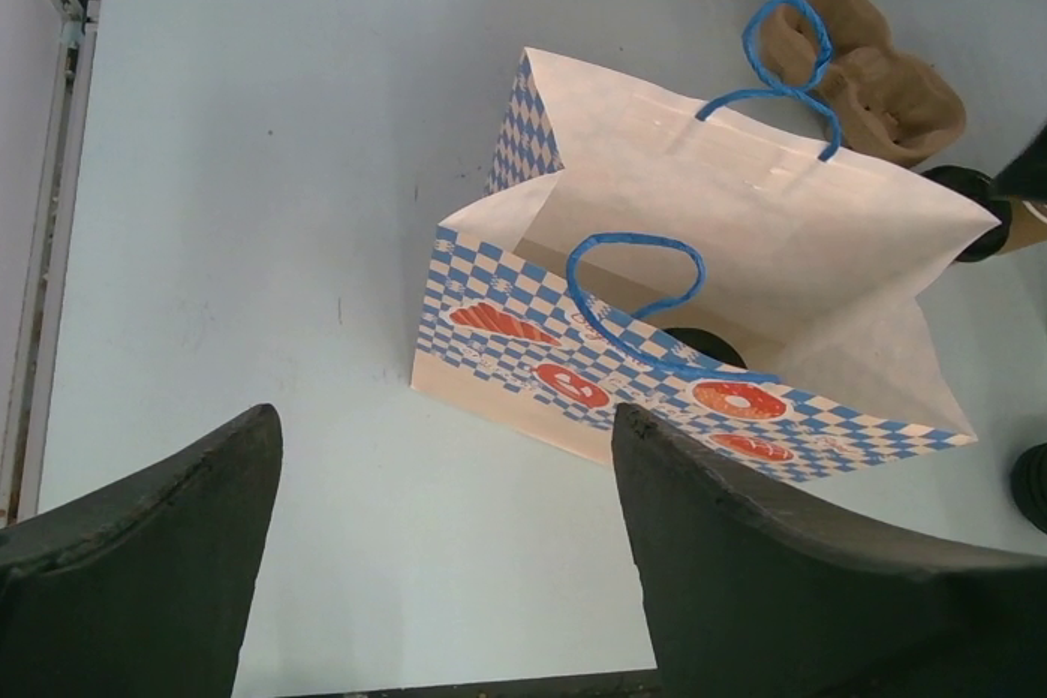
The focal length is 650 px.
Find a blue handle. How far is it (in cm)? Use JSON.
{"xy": [826, 47], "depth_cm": 60.5}
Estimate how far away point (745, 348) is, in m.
0.56
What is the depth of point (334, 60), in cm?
66.0
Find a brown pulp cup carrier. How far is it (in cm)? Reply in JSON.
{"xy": [896, 105], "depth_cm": 65.3}
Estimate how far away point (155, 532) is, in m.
0.09
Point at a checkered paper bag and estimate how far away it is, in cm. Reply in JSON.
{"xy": [817, 232], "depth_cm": 41.6}
